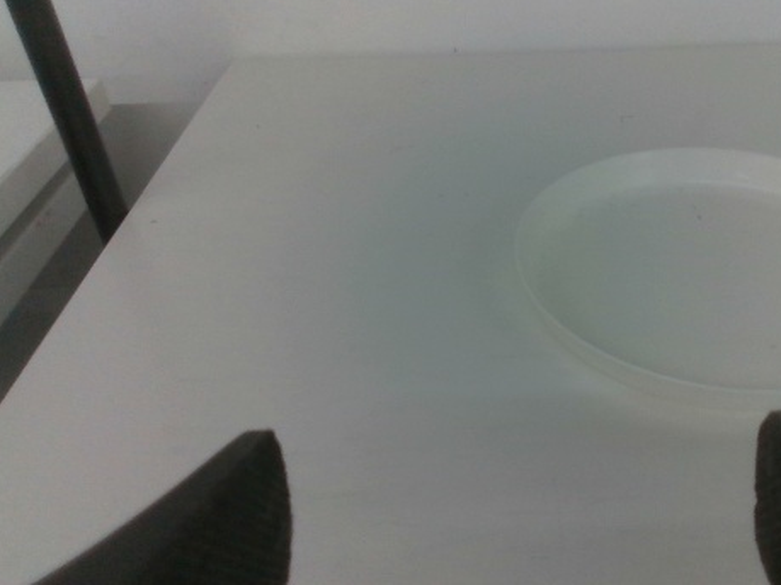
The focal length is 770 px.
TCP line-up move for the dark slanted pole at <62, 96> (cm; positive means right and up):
(-22.1, +2.0)
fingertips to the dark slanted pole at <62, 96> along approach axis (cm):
28.9
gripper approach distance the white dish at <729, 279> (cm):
24.2
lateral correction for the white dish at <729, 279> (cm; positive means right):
+10.4
